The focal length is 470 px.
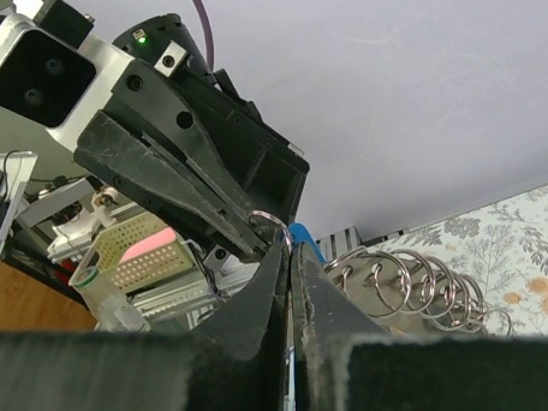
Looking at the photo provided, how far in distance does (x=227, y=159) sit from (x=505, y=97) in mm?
681

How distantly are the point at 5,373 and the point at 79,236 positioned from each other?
4.926 feet

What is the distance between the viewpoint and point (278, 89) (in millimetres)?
775

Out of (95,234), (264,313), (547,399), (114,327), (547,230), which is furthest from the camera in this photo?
(95,234)

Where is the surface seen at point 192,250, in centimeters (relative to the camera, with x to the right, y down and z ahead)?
(-15.6, 8.7, 92.2)

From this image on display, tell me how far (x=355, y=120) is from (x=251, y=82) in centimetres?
18.5

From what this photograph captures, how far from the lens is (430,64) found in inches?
28.95

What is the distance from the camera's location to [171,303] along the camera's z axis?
3.200ft

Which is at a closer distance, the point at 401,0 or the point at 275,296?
the point at 275,296

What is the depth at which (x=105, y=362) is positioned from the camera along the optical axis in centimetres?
3.4

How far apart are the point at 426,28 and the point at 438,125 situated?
0.541ft

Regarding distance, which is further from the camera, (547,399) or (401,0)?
(401,0)

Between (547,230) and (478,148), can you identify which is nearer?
(547,230)

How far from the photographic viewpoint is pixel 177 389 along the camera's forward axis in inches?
1.28

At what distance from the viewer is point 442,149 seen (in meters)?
0.808

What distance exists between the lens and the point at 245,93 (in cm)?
78.1

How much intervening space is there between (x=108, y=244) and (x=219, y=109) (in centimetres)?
109.3

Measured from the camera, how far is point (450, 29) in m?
0.706

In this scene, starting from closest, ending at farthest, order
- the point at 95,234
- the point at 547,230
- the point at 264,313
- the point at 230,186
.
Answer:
the point at 264,313
the point at 230,186
the point at 547,230
the point at 95,234

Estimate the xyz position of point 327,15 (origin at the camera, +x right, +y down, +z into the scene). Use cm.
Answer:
(8.2, -29.2, 70.9)

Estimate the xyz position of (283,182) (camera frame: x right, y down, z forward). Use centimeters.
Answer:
(0.5, -1.2, 23.3)

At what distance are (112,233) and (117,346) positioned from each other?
4.282 ft

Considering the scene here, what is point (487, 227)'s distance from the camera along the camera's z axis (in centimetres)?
73.7
